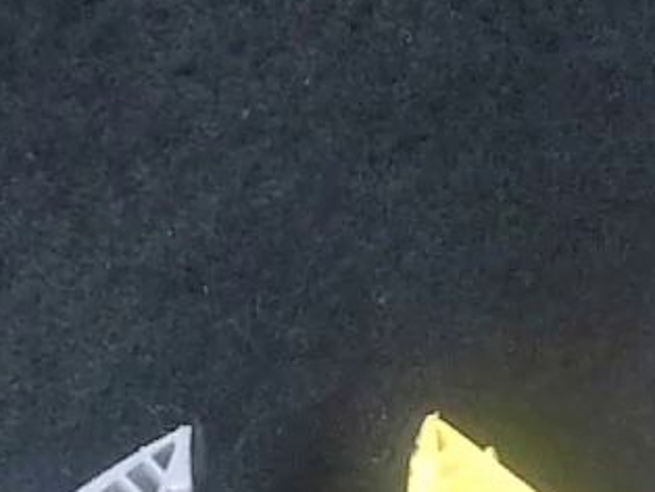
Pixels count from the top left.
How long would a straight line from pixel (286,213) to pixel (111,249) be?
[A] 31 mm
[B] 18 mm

A

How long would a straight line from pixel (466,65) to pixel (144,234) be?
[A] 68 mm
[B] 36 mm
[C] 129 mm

A

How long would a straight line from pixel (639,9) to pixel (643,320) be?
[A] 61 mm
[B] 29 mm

A

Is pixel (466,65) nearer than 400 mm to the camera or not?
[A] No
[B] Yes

B

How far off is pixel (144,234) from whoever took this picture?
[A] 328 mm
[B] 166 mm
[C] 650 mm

B

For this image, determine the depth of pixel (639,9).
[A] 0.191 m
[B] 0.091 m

A

